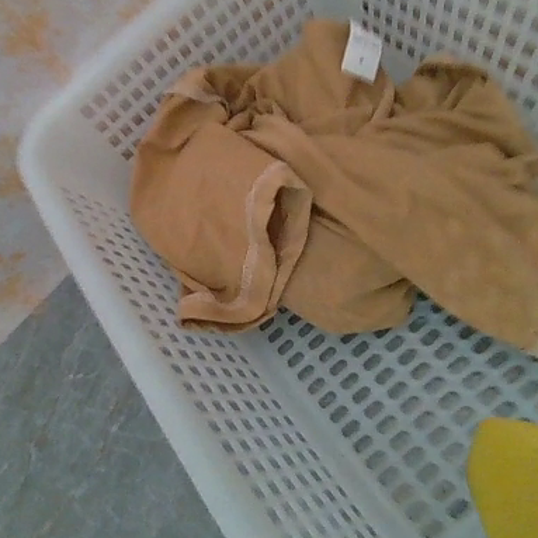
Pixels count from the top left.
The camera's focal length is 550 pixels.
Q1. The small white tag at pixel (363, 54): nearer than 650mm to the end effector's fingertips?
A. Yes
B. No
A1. A. Yes

